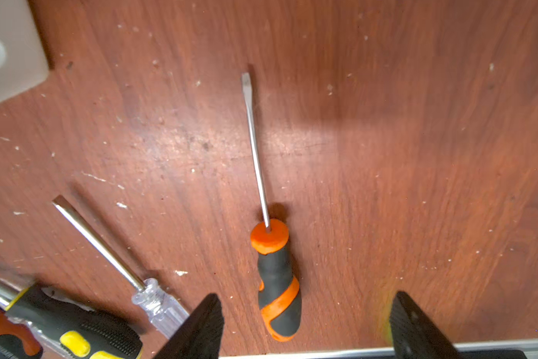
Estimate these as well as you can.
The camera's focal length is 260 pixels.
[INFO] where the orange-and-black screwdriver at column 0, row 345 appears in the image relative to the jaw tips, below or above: below
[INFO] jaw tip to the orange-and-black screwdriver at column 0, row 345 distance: 22.0 centimeters
